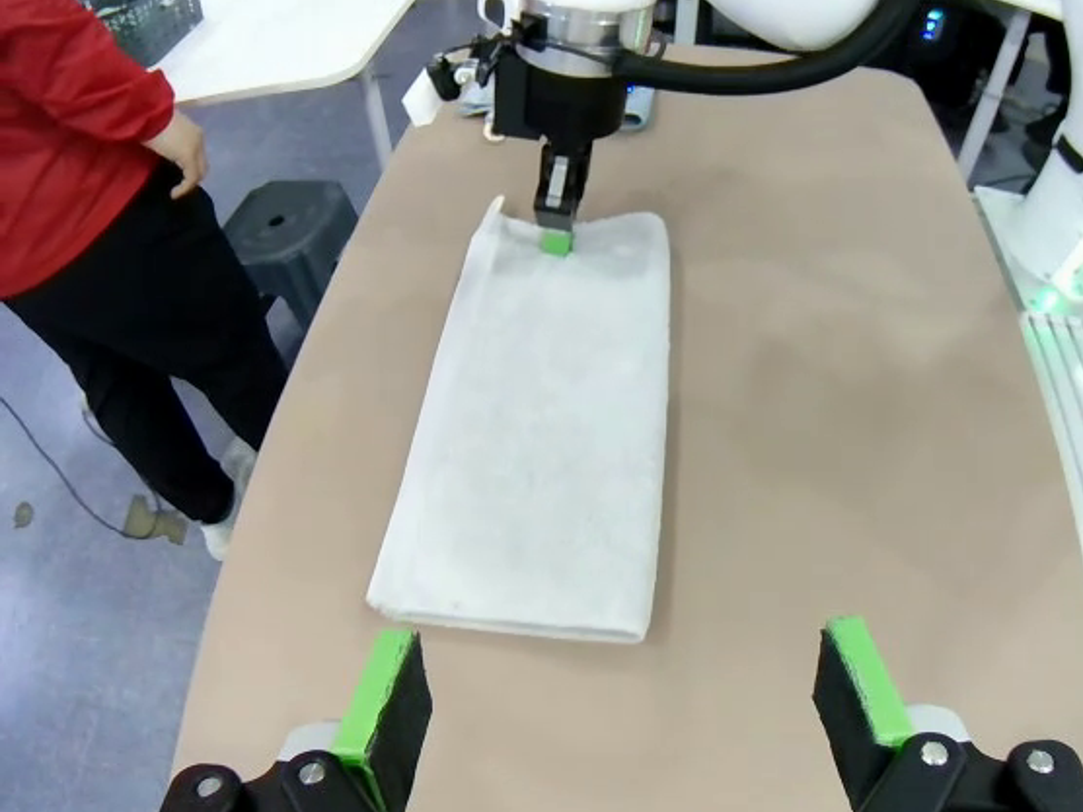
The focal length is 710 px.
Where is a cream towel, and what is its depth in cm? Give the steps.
Pixel: (536, 437)
Edge pixels: (423, 406), (667, 432)
Apparent size = sqrt((667 - 423)^2 + (432 - 406)^2) = 245 px
Real size ≈ 17.1 cm
Depth = focal length * real size / apparent size = 710 * 17.1 / 245 = 49.6 cm
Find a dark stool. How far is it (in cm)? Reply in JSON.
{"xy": [291, 221], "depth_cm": 129.7}
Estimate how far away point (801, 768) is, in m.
0.36
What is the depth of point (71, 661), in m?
1.19
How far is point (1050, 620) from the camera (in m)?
0.41
